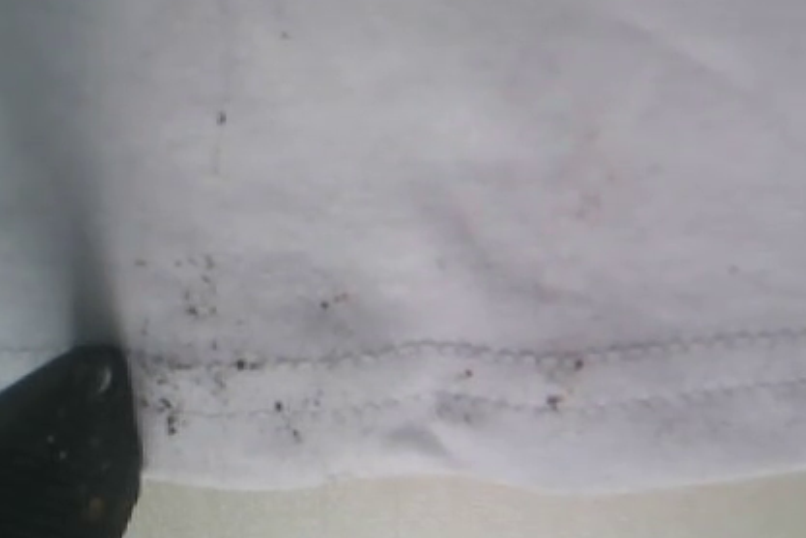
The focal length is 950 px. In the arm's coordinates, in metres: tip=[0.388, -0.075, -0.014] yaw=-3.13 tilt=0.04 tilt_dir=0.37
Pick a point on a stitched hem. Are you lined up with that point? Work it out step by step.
Stitched hem: at (511, 393)
Where the gripper would land: (519, 399)
Error right in the image ≈ -0.002 m
Error up in the image ≈ 0.001 m
Image right, in the arm's axes = (cos(yaw), sin(yaw)) = (cos(-3.13), sin(-3.13)) = (-1.000, -0.012)
Image up, in the arm's axes = (-sin(yaw), cos(yaw)) = (0.012, -1.000)
Move = error right × image right + error up × image up = -0.002 × (-1.000, -0.012) + 0.001 × (0.012, -1.000) = (0.002, -0.001) m
New position = tip + move = (0.388, -0.075) + (0.002, -0.001) = (0.390, -0.076) m
Distance to move = √(0.002² + (-0.001)²) = 0.002 m
Lined up (within 0.02 m)? 0.002 < 0.02, so yes
